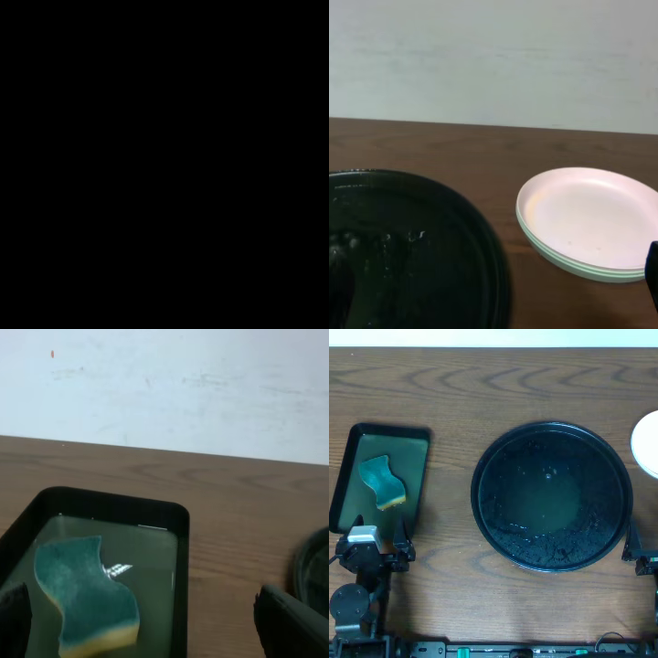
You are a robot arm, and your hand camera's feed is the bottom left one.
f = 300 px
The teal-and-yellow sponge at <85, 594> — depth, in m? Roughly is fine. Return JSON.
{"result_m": 0.25}
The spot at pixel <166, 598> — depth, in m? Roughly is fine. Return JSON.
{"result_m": 0.29}
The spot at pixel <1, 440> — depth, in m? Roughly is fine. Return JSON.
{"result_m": 0.57}
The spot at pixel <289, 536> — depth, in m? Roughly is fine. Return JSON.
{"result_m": 0.41}
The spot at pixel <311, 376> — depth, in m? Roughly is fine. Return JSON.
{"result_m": 0.54}
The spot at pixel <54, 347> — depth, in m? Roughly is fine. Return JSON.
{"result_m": 0.51}
